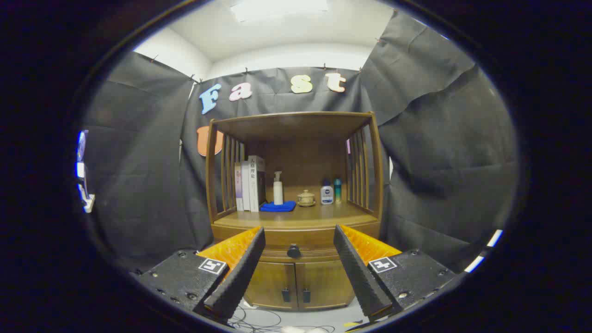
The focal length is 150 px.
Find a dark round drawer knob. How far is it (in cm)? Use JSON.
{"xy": [292, 251], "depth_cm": 35.3}
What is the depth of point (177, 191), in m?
0.87
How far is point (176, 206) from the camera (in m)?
0.83
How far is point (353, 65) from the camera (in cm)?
133.4
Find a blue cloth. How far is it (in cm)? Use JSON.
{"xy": [268, 207], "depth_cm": 60.2}
